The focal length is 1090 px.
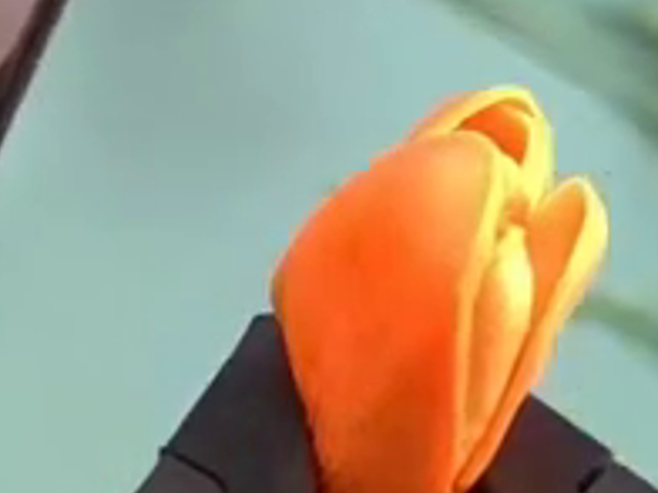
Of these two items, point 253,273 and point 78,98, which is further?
point 78,98

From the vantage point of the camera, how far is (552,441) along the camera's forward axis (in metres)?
0.080

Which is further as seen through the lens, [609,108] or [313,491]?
[609,108]

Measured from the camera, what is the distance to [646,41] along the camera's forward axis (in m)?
0.725

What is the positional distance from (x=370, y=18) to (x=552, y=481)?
668mm

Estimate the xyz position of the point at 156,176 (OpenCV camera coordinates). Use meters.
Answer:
(-0.099, -0.041, 0.613)

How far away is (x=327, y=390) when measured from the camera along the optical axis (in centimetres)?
8.4

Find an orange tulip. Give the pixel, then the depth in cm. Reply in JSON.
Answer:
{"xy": [438, 387], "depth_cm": 7.9}

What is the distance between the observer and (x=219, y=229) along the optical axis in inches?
23.25

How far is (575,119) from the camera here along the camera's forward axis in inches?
26.48

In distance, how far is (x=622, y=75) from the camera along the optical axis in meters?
0.703

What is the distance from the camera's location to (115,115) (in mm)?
641

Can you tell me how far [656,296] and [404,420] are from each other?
53.3cm

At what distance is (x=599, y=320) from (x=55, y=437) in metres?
0.279

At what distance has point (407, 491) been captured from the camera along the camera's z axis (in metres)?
0.079

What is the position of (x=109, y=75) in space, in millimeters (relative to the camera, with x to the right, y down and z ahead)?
(-137, -107, 666)

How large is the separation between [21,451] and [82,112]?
0.750 ft
